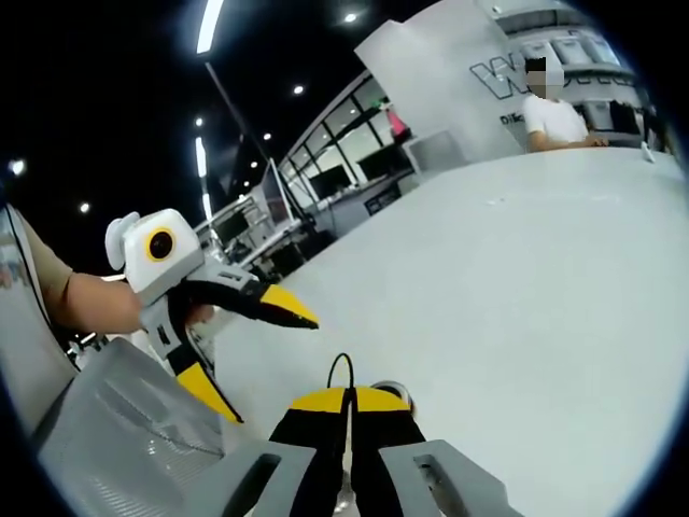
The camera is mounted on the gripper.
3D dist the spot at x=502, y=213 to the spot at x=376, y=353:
325 mm.
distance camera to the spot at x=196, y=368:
116 mm.
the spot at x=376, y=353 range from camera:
212 mm.
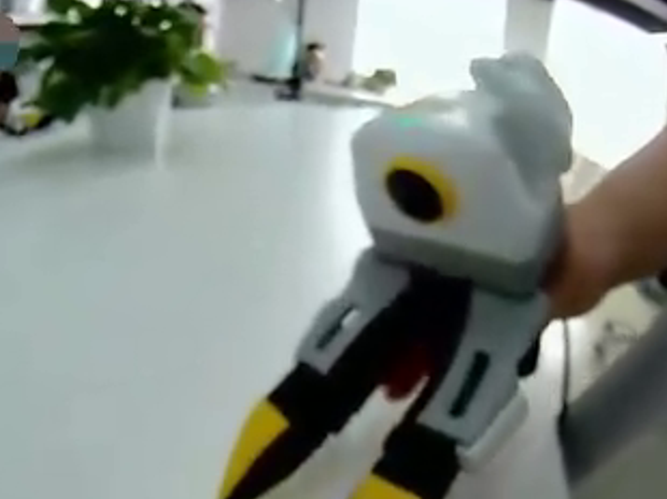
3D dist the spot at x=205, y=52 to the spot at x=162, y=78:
95 mm.
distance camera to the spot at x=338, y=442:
212 mm.
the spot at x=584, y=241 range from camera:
199 mm.
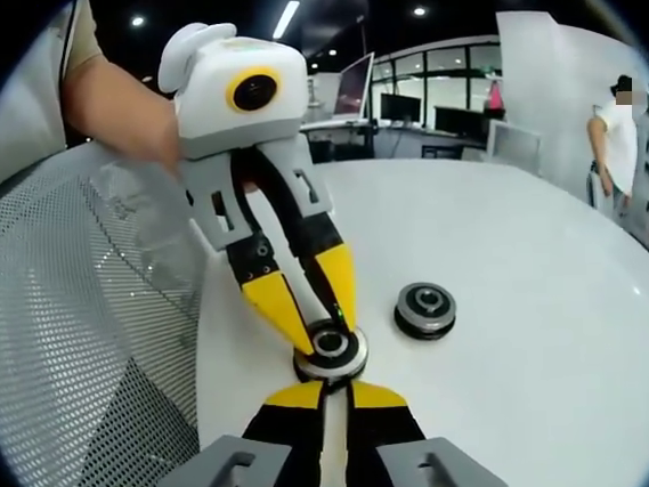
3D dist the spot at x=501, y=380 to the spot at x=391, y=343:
82 mm.
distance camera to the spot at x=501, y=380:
104 mm.
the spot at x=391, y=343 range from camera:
142 mm.
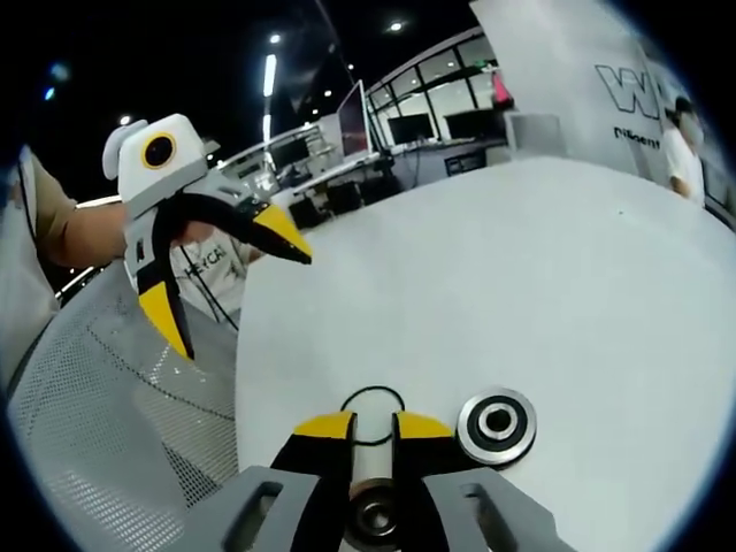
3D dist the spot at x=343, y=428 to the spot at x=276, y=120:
4736 mm.
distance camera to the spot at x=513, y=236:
267 mm.
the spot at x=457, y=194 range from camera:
467 mm.
